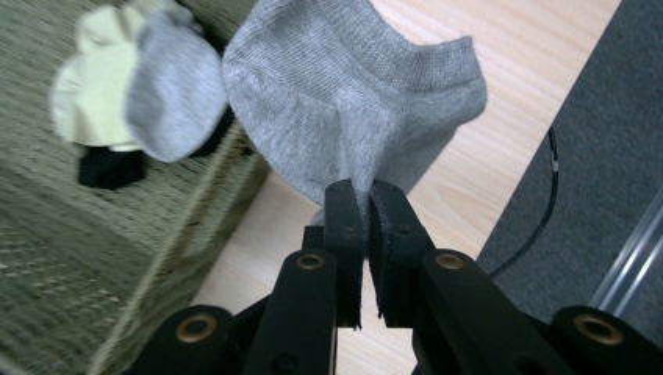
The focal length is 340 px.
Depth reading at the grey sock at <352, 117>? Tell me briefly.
Close to 124mm.
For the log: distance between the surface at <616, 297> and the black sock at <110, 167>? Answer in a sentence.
It's about 1232mm.
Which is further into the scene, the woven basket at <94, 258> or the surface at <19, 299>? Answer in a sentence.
The more distant is the woven basket at <94, 258>.
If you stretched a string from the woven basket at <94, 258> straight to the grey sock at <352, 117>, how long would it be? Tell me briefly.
289mm
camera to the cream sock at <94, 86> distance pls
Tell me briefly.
Estimated at 265mm.
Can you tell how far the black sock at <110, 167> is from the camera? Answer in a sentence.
Its depth is about 261mm.
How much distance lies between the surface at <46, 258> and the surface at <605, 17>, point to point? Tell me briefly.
Approximately 514mm.
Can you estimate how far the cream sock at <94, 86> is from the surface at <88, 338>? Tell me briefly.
Just about 186mm.
